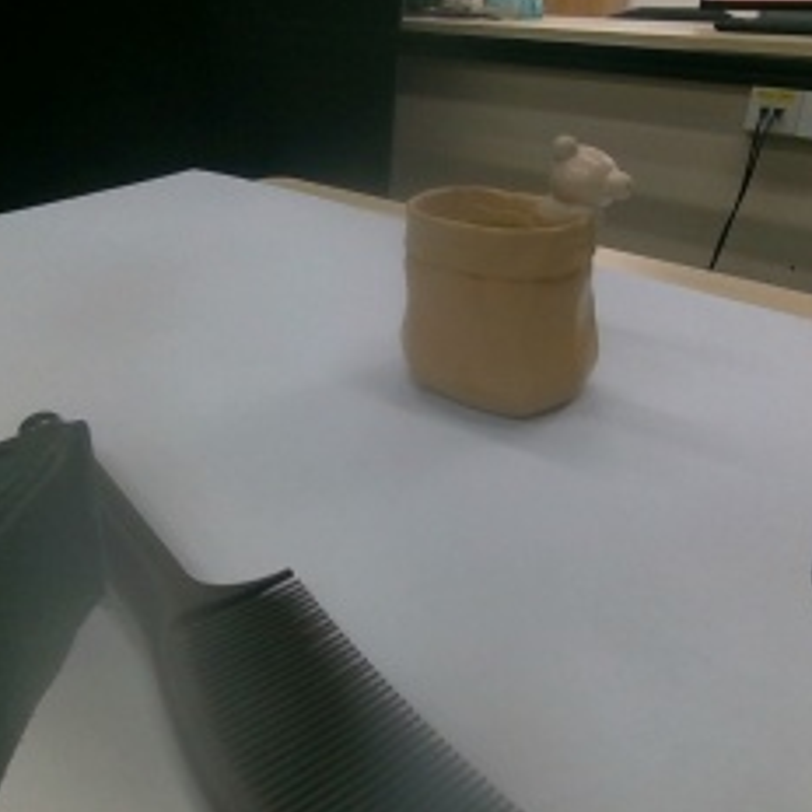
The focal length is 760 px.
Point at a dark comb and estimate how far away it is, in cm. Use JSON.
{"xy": [309, 743], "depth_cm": 17.8}
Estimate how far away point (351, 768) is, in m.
0.173
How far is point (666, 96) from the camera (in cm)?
142.0
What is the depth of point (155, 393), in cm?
32.9
